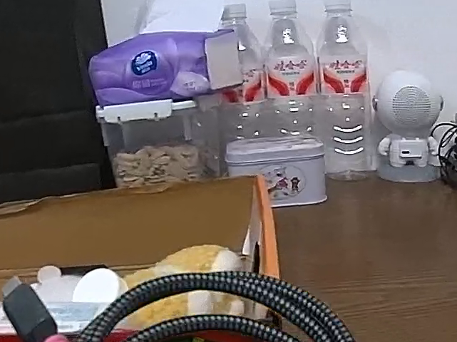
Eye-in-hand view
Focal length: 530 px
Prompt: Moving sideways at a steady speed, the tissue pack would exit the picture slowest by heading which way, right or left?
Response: Right.

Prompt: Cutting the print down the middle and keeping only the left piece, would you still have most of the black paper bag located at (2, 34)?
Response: Yes.

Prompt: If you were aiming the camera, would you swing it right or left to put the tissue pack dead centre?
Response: Left.

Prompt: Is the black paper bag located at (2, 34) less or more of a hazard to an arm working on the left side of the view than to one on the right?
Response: More.

